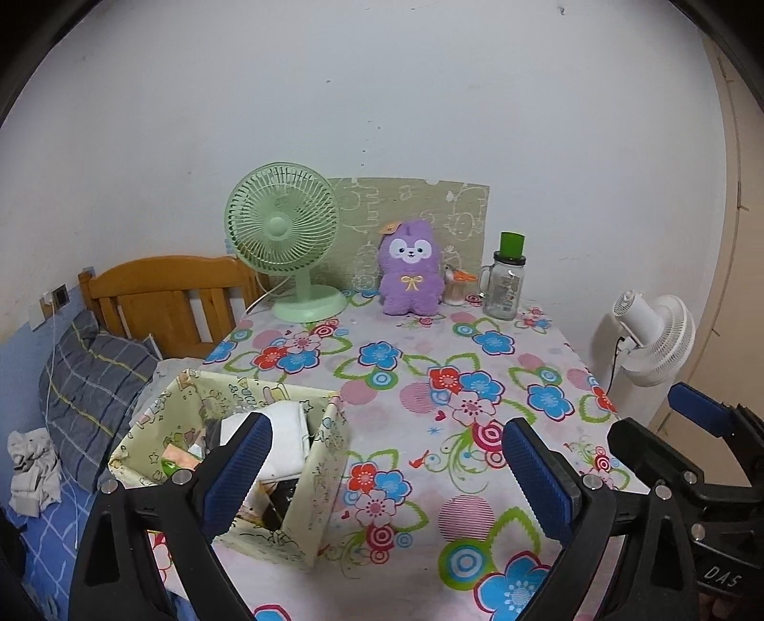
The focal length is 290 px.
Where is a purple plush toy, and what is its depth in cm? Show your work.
Position in the image: (409, 267)
Endpoints: (380, 269), (439, 267)
Size in pixels = sqrt((439 - 380)^2 + (269 - 267)^2) = 59 px
Physical size: about 12.9 cm
Depth = focal length * physical size / size in pixels = 290 * 12.9 / 59 = 63.4 cm
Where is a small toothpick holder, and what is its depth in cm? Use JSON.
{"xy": [455, 289], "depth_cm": 65.5}
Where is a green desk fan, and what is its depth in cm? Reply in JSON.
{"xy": [281, 230], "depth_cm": 45.8}
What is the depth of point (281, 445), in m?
0.220
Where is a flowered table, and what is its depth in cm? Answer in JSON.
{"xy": [477, 382], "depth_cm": 43.3}
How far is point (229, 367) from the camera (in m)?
0.456
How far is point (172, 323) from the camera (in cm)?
79.9
